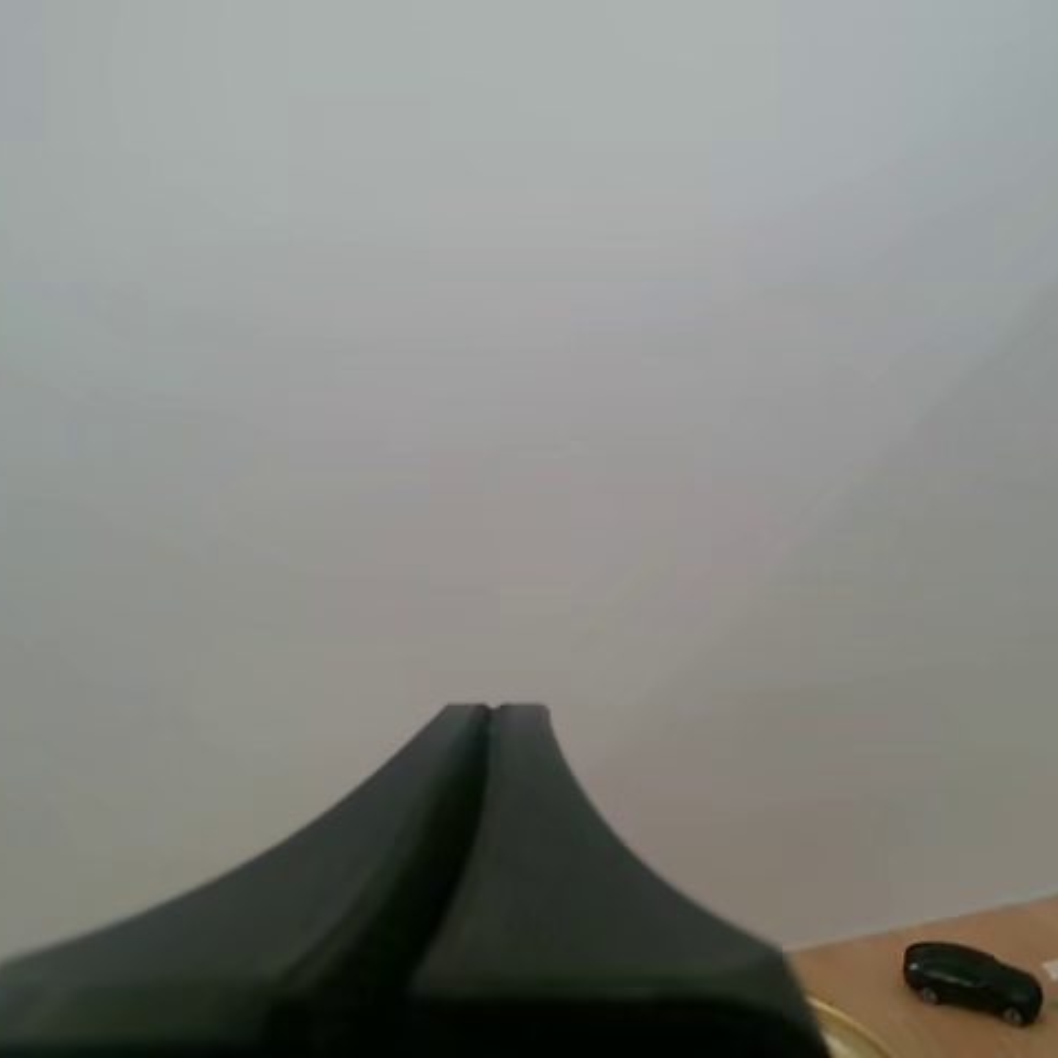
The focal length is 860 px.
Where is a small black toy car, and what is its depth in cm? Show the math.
Position in the image: (955, 975)
Edge pixels: (966, 1006), (980, 950)
Span in pixels = √((980 − 966)² + (1006 − 950)²) = 58 px
Physical span ≈ 2.9 cm
Depth = focal length × physical span ÷ span in pixels = 860 × 2.9 ÷ 58 = 43.0 cm
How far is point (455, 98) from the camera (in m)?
0.457
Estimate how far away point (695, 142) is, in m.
0.477
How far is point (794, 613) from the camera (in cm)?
50.8
